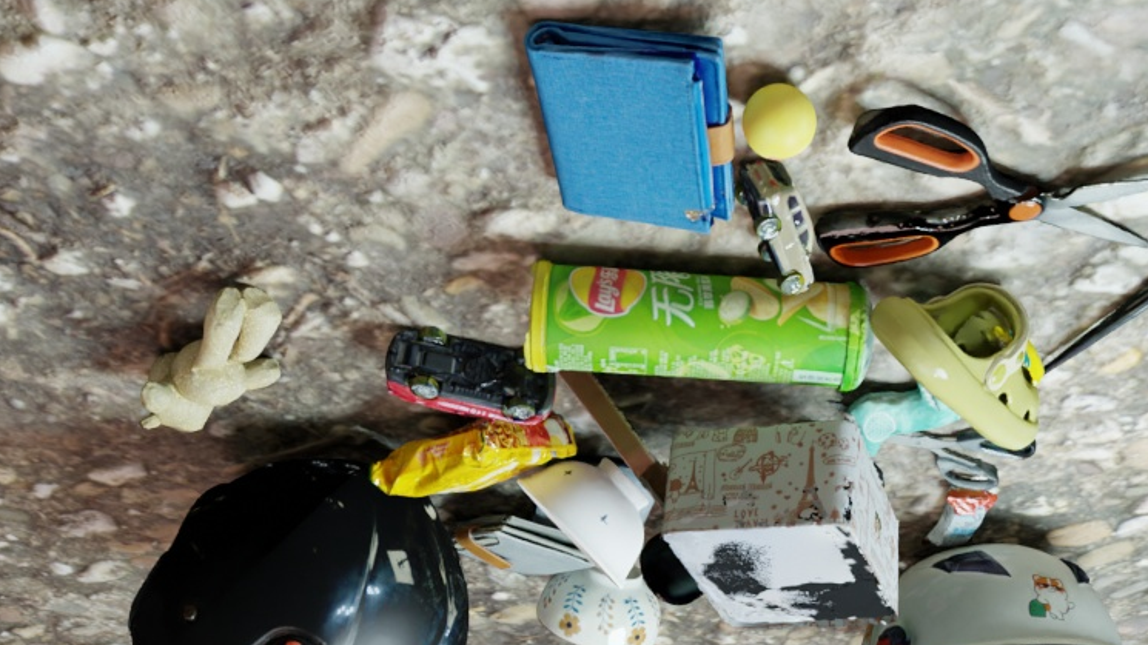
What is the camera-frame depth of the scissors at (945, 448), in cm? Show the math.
Edge pixels: (849, 407), (998, 475)
Physical size parallel to the image plane ≈ 12.7 cm
Apparent size = √((998 - 849)² + (475 - 407)²) = 164 px
Focal length ≈ 1410 px
Distance from the camera = focal length × physical size / apparent size = 1410 × 12.7 / 164 = 109.2 cm
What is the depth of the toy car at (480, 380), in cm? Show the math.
Edge pixels: (385, 356), (553, 397)
Physical size parallel to the image plane ≈ 12.2 cm
Apparent size = √((553 - 385)² + (397 - 356)²) = 173 px
Distance from the camera = focal length × physical size / apparent size = 1410 × 12.2 / 173 = 99.4 cm
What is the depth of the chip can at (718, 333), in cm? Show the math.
Edge pixels: (530, 315), (871, 339)
Physical size parallel to the image plane ≈ 22.0 cm
Apparent size = √((871 - 530)² + (339 - 315)²) = 342 px
Distance from the camera = focal length × physical size / apparent size = 1410 × 22.0 / 342 = 90.7 cm
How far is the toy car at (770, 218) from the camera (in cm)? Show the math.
Edge pixels: (756, 158), (806, 290)
Physical size parallel to the image plane ≈ 8.5 cm
Apparent size = √((806 - 756)² + (290 - 158)²) = 141 px
Distance from the camera = focal length × physical size / apparent size = 1410 × 8.5 / 141 = 85.0 cm
